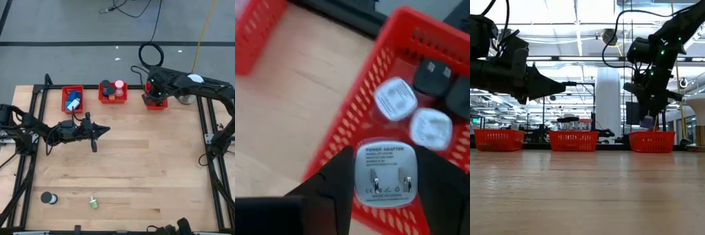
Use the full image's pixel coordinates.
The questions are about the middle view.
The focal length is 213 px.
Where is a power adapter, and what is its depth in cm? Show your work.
Location: (384, 174)
Edge pixels: (386, 141), (386, 207)
Size in pixels = 207 - 141 = 66 px
Actual size ≈ 2.9 cm
Depth = focal length · actual size / size in pixels = 213 · 2.9 / 66 = 9.4 cm
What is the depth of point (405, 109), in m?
0.166
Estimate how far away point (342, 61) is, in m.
0.208
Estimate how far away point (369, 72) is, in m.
0.153
